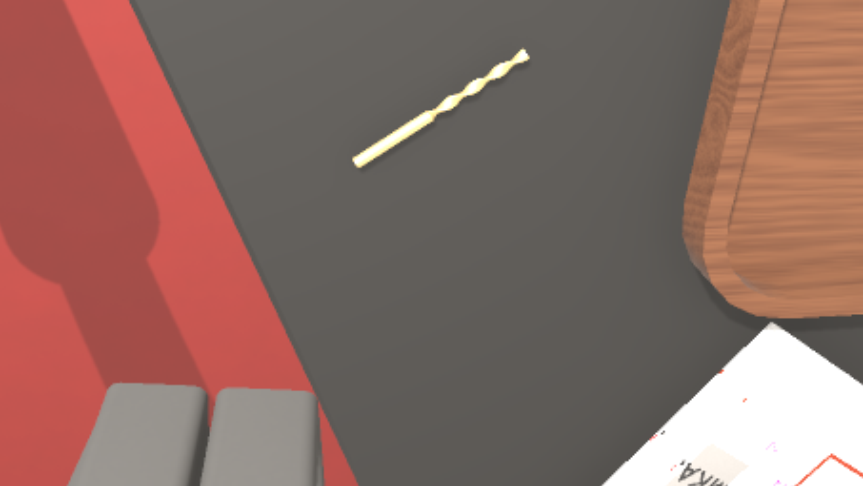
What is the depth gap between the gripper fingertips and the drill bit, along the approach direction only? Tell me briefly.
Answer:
17.3 centimeters from the fingertips.
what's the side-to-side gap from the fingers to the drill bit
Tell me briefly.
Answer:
It's 4.0 centimeters to the right.
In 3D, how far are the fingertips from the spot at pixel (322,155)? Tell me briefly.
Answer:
17.6 centimeters away.
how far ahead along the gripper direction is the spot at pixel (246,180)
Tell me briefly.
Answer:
Around 16.8 centimeters forward.
